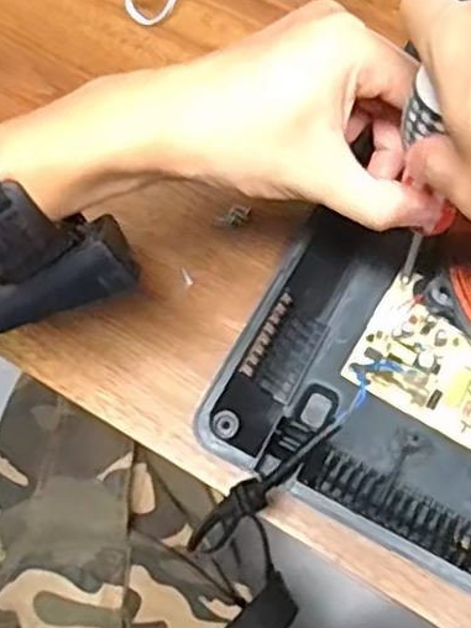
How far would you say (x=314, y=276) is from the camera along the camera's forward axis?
45.3cm

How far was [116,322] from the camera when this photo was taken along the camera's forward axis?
481 mm

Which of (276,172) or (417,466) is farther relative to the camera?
(417,466)

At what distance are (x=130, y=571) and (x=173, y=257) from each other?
243mm

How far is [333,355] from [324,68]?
0.177 metres

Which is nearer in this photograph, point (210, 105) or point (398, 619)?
point (210, 105)

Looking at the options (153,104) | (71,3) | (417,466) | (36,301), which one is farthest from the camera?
(71,3)

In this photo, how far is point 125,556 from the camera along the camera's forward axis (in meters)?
0.594

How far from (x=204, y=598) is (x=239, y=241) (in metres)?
0.270

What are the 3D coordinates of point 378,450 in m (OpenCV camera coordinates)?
(0.075, 0.071, 0.427)

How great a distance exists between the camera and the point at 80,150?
0.311 meters

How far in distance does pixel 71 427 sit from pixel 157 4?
31.0cm

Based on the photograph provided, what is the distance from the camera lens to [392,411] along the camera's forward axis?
0.426 metres

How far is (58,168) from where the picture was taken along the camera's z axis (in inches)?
12.20

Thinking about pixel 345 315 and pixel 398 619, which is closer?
pixel 345 315

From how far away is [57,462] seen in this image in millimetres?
610

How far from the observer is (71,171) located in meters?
0.312

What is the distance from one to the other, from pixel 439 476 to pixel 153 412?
0.159 metres

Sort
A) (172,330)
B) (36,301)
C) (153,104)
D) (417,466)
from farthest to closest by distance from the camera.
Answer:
1. (172,330)
2. (417,466)
3. (36,301)
4. (153,104)

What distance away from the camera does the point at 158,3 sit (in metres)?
0.537

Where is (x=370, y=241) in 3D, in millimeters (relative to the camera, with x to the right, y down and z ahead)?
(76, -41, 450)

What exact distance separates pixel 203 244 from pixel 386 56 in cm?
20.1

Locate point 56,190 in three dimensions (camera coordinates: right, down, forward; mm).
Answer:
(-69, -48, 318)
